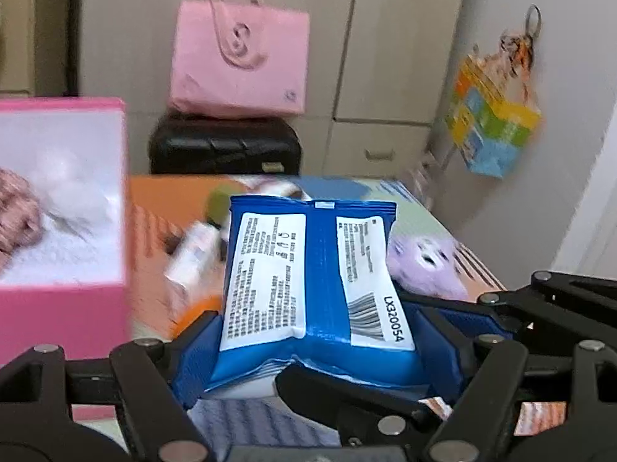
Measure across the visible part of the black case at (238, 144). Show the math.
Actual size ~ 34.7 cm
Edge pixels: (150, 143), (299, 145)
Size in pixels = sqrt((299 - 150)**2 + (145 - 143)**2) = 149 px
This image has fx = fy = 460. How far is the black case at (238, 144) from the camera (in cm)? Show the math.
Distance = focal length * actual size / size in pixels = 460 * 34.7 / 149 = 107.1 cm
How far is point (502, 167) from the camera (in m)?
1.039
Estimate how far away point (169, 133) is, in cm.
100.3
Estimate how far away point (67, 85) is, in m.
1.256
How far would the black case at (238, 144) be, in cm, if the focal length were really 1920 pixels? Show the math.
Distance = focal length * actual size / size in pixels = 1920 * 34.7 / 149 = 447.1 cm
